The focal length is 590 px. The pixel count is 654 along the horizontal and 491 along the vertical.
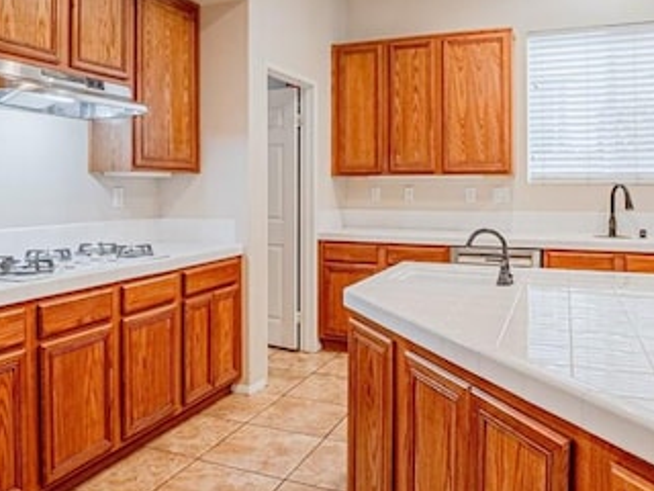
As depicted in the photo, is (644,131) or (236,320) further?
(644,131)

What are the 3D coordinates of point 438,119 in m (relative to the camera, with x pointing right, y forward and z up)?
(0.84, 4.45, 0.96)

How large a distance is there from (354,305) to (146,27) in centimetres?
210

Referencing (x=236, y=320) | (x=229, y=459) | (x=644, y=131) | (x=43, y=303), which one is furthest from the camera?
(x=644, y=131)

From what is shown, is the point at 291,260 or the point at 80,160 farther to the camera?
the point at 291,260

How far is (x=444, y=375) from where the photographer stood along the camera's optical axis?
147 cm

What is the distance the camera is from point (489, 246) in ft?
13.8

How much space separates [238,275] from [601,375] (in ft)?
8.65

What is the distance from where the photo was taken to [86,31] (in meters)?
2.72

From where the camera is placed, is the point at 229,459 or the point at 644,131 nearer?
the point at 229,459

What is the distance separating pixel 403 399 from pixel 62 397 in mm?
1444

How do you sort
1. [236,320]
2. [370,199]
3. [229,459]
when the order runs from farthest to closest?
[370,199] → [236,320] → [229,459]

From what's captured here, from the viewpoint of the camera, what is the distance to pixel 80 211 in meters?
3.23

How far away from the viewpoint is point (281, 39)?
3.87m

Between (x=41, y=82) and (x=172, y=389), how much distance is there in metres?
1.59

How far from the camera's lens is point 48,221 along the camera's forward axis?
3041 millimetres

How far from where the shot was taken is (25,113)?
2.88 metres

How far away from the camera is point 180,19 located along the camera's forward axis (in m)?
3.37

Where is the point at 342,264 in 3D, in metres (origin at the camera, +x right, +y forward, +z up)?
(0.11, 4.45, -0.13)

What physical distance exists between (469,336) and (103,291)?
67.8 inches

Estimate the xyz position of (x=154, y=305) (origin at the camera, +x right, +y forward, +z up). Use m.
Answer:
(-0.83, 2.87, -0.28)

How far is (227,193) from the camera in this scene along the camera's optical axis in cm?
356

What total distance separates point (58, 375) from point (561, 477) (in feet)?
6.32
